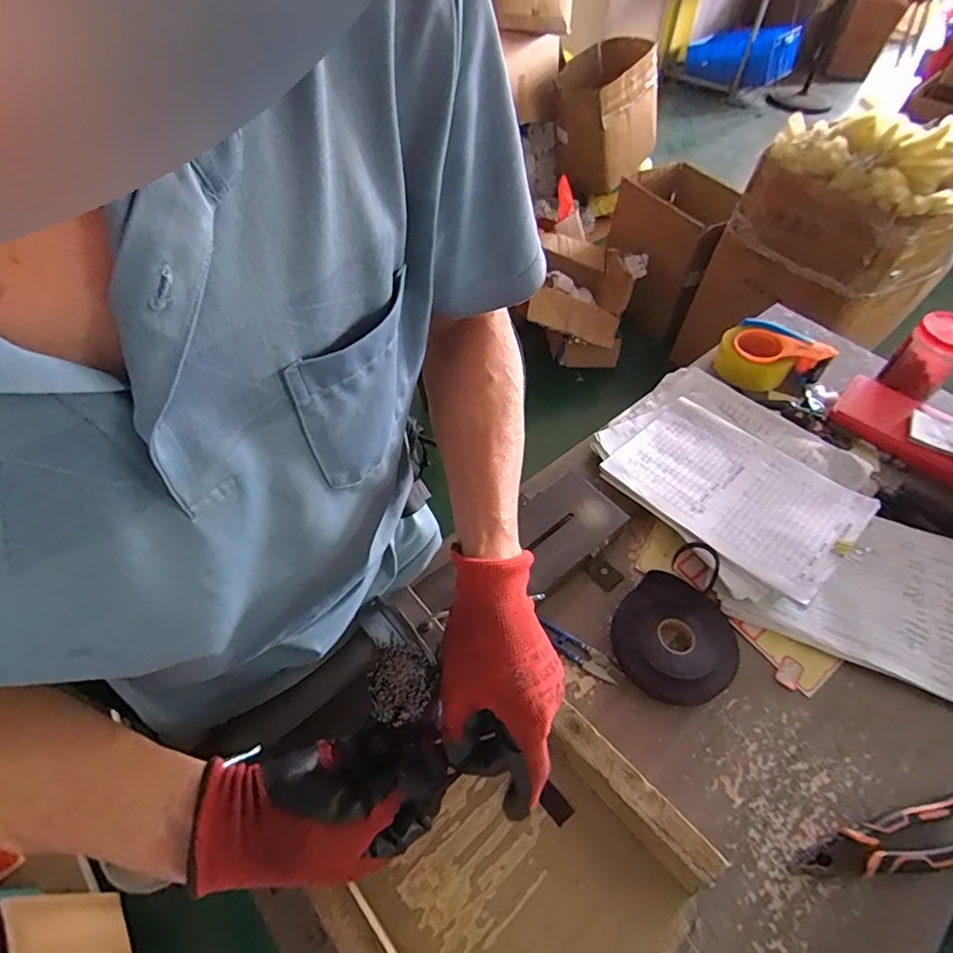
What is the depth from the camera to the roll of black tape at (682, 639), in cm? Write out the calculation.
Opposite edges: (674, 575), (675, 706)
Actual span across the line of sight ~ 15.2 cm
Span in pixels = sqrt((675 - 674)**2 + (706 - 575)**2) = 131 px
Focal length ~ 530 px
Depth = focal length * actual span / span in pixels = 530 * 15.2 / 131 = 61.5 cm
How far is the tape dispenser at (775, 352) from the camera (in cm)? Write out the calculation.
Opposite edges: (719, 341), (818, 379)
Actual span across the line of sight ~ 18.1 cm
Span in pixels = sqrt((818 - 719)**2 + (379 - 341)**2) = 106 px
Depth = focal length * actual span / span in pixels = 530 * 18.1 / 106 = 90.5 cm
